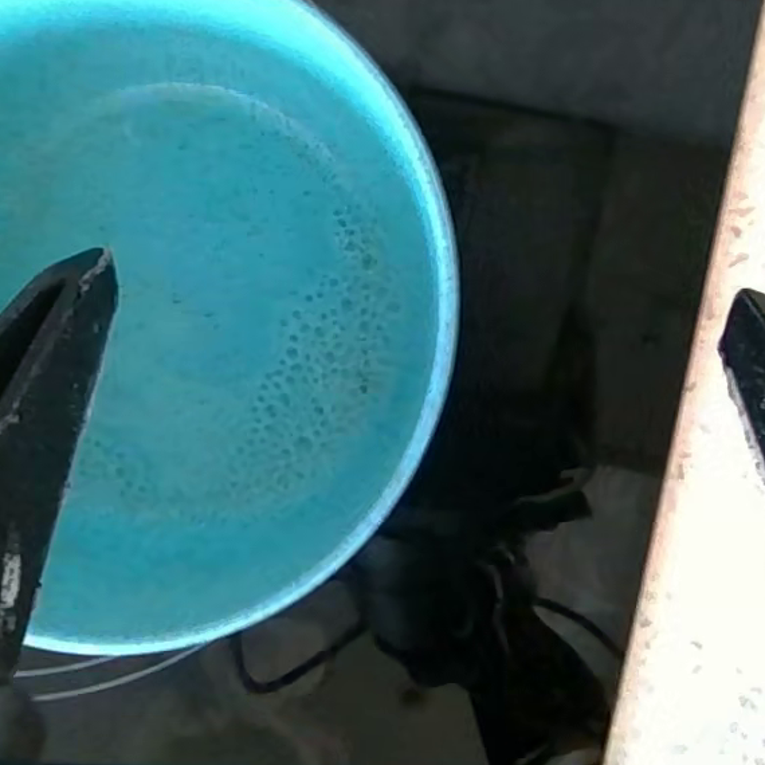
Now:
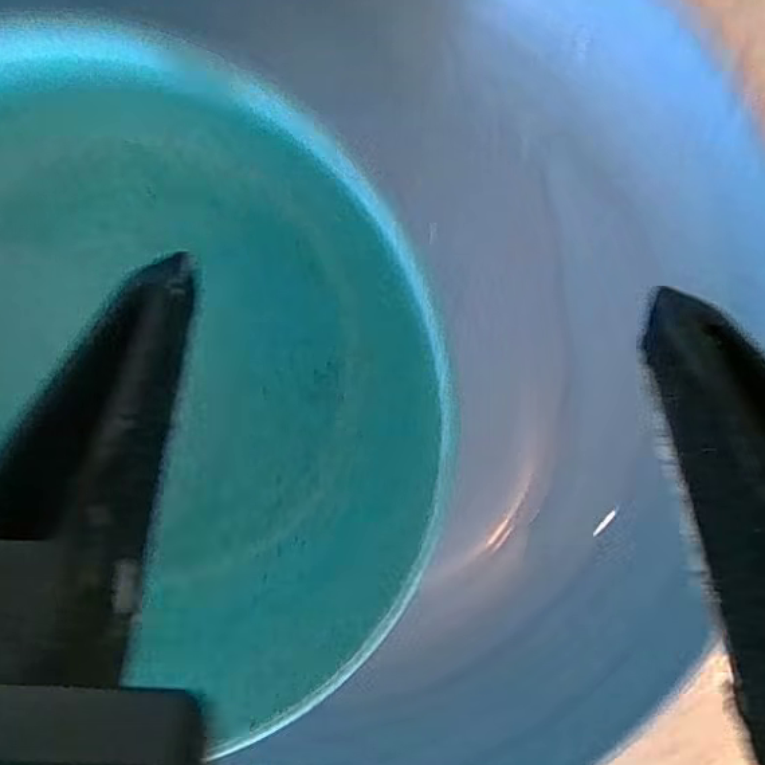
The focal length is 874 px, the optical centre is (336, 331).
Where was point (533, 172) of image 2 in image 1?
out of view
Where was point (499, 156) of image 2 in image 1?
out of view
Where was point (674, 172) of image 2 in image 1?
out of view
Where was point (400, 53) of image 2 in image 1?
out of view
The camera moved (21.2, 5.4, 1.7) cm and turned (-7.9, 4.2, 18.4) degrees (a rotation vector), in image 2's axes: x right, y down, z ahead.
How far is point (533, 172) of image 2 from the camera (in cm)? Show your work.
In image 1: out of view, so can't triangulate
Estimated depth ~ 18.5 cm
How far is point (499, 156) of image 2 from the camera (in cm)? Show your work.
In image 1: out of view, so can't triangulate
Estimated depth ~ 18.4 cm
